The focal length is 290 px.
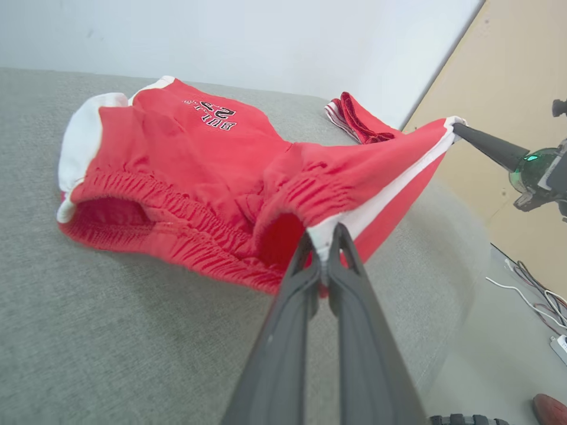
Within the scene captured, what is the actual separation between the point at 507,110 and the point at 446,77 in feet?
0.920

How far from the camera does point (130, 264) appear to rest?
184 millimetres

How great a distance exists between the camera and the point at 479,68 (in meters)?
1.017

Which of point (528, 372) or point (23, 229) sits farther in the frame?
point (528, 372)

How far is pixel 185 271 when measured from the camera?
19.4cm

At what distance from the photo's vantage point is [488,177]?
43.87 inches

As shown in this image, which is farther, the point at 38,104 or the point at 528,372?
the point at 528,372

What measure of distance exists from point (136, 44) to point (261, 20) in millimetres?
250

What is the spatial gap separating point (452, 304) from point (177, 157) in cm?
31.2

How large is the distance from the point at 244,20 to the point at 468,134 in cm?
50.2

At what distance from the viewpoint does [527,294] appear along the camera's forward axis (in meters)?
1.094

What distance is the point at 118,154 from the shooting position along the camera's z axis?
0.642 ft

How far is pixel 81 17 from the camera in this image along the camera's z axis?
43.9cm

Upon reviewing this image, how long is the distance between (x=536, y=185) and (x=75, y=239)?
14.74 inches

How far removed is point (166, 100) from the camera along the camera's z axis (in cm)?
31.8

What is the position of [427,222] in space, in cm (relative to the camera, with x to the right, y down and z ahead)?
(21.3, 1.4, 39.4)

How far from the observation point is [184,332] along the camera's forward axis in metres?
0.170

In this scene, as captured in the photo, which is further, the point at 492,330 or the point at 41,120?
the point at 492,330

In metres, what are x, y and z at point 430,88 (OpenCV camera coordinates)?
(0.641, -0.549, 1.180)

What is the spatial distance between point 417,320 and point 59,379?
0.262m

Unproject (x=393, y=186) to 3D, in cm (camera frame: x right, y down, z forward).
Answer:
(5.9, -1.4, 14.6)

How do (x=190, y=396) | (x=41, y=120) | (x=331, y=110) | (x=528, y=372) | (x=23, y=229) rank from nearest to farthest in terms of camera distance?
(x=190, y=396)
(x=23, y=229)
(x=41, y=120)
(x=331, y=110)
(x=528, y=372)

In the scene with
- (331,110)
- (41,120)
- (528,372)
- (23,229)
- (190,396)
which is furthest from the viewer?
(528,372)
